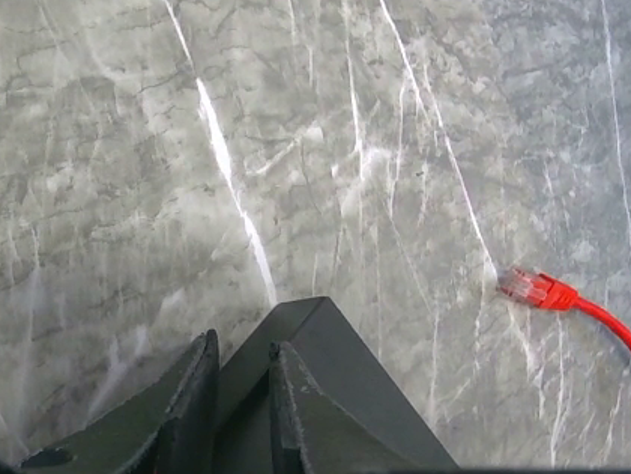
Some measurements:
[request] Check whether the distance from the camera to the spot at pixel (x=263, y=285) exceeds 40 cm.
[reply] No.
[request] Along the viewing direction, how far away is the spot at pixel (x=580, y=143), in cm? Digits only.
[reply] 32.0
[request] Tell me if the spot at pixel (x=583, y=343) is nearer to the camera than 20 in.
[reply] Yes.
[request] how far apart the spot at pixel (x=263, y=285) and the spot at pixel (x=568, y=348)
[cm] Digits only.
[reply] 17.0
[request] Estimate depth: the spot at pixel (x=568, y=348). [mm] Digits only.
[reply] 281
